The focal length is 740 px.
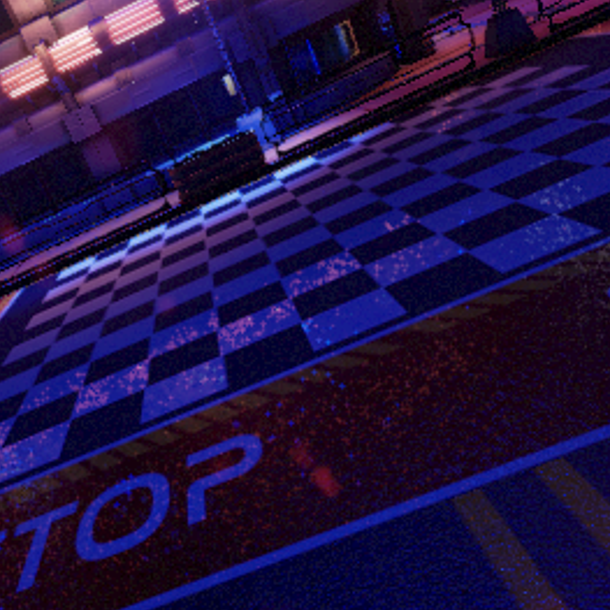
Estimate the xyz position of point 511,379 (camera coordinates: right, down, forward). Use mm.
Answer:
(1377, 538, 5381)

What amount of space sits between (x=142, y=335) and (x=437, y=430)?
5.62 m

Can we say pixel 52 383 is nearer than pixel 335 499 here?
No

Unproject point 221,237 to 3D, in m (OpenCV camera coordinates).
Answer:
(-1.58, -1.17, 13.48)

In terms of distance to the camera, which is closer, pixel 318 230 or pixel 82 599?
pixel 82 599

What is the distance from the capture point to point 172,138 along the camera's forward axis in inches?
864

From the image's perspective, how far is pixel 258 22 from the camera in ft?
67.9

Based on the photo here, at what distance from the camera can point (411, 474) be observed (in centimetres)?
473

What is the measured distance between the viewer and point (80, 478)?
6.38 metres

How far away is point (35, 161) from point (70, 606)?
18.6 meters

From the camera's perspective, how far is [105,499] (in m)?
5.83

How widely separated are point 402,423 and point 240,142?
523 inches

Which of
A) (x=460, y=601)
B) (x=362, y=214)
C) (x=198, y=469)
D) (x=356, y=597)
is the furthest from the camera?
(x=362, y=214)

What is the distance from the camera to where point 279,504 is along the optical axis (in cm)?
491

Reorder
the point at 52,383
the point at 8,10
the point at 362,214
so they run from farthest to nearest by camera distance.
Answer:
the point at 8,10 → the point at 362,214 → the point at 52,383

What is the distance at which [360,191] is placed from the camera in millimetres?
12452

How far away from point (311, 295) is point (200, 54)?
46.6 ft

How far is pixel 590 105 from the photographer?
11.6 metres

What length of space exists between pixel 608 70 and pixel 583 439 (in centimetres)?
1034

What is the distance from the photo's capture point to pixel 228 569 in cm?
443

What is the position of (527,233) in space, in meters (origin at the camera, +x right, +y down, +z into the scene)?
(2.12, -0.67, 7.88)

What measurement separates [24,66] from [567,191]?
15.6 meters

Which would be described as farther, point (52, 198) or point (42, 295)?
point (52, 198)
